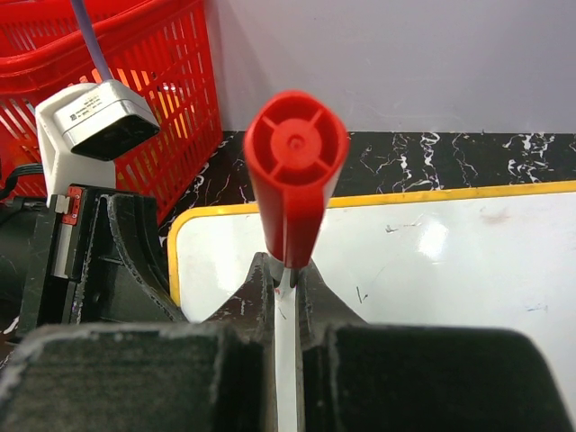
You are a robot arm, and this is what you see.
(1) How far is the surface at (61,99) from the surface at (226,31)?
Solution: 39.6 centimeters.
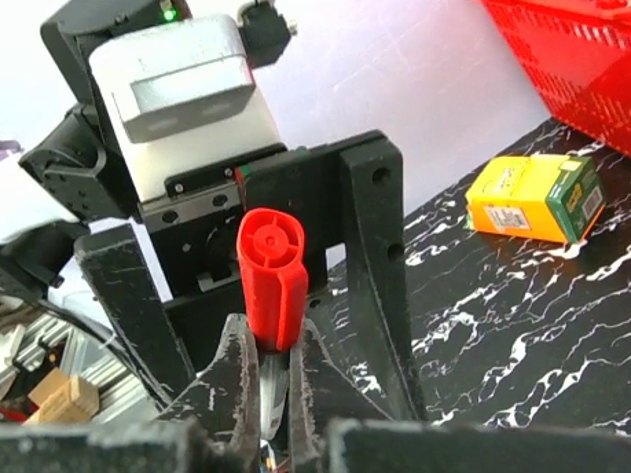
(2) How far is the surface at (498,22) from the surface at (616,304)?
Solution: 37.0 centimeters.
